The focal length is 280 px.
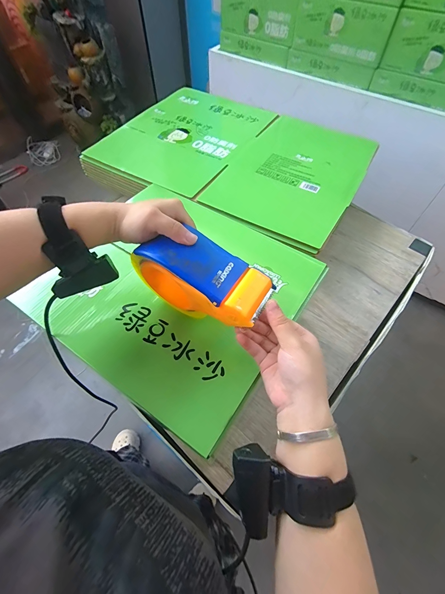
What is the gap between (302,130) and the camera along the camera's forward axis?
0.812 meters

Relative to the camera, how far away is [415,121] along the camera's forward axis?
111.1cm

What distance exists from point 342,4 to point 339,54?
138 mm

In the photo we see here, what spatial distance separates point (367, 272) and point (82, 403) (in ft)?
4.541

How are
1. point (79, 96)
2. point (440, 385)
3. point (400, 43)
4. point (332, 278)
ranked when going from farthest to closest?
point (79, 96)
point (440, 385)
point (400, 43)
point (332, 278)

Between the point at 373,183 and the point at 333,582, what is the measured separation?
58.56 inches

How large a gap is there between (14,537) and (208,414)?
18.0cm

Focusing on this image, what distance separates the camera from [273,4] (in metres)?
1.148

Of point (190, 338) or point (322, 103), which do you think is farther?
point (322, 103)

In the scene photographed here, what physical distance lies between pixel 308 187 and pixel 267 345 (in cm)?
49.2

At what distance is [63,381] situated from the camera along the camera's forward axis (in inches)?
55.54

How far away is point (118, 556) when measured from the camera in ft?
0.667

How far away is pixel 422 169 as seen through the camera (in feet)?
3.895

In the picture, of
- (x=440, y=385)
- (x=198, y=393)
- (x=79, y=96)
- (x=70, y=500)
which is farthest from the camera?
(x=79, y=96)

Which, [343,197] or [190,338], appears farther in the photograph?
[343,197]

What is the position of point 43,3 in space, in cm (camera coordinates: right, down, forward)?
(-120.3, -197.4, 188.7)

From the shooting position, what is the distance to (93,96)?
2.054 meters

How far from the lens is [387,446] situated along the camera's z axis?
1.249 metres

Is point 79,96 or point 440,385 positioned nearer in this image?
point 440,385

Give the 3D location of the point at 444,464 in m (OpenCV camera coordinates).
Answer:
(0.922, 0.695, 1.165)

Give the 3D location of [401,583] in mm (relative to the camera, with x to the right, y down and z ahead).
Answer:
(658, 1054, 1032)

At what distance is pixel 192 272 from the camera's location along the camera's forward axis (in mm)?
287

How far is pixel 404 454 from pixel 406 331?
543mm
